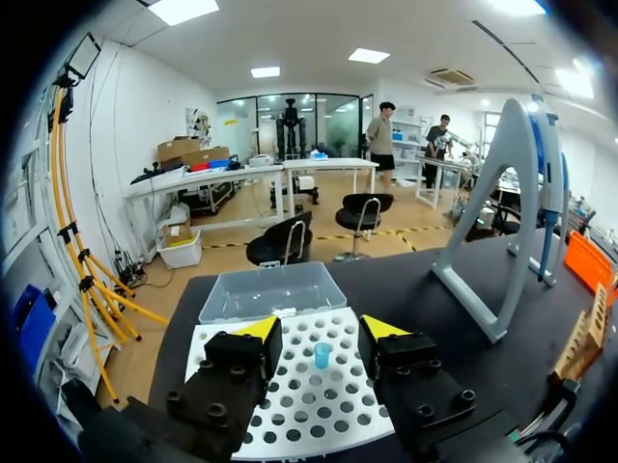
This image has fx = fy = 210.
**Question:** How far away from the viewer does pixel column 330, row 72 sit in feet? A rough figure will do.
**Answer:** 12

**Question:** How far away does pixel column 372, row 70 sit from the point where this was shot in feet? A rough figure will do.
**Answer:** 10

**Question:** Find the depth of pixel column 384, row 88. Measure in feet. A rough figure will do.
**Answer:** 11

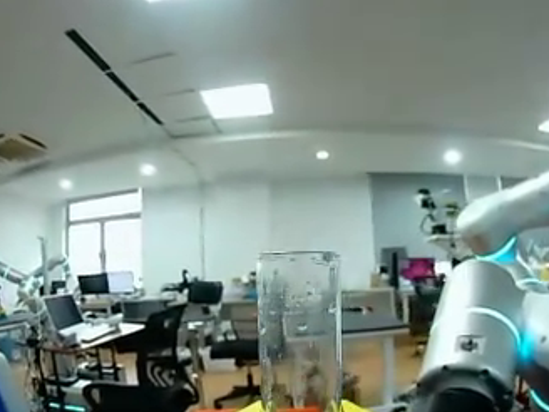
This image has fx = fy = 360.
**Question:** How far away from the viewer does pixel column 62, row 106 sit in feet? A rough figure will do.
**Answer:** 9

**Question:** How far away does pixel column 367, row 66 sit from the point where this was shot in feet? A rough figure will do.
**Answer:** 9

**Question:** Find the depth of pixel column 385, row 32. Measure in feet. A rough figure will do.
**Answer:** 7

